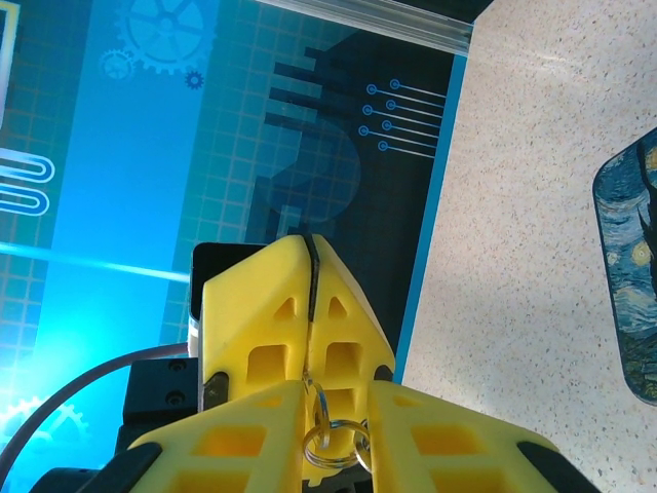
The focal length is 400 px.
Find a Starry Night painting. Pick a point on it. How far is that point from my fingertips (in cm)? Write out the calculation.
Where the fingertips would meet: at (335, 400), depth ≈ 9.3 cm
Starry Night painting: at (626, 182), depth ≈ 20.6 cm
Forward = object depth − fingertip depth = 20.6 − 9.3 = 11.3 cm
Right of the fingertips ≈ 15.3 cm
Down from the fingertips ≈ -7.0 cm
Total distance = √(forward² + right² + down²) = √(11.3² + 15.3² + (-7.0)²) = 20.3 cm
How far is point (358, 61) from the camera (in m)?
0.692
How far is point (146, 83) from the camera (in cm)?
64.8
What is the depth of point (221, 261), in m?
0.192
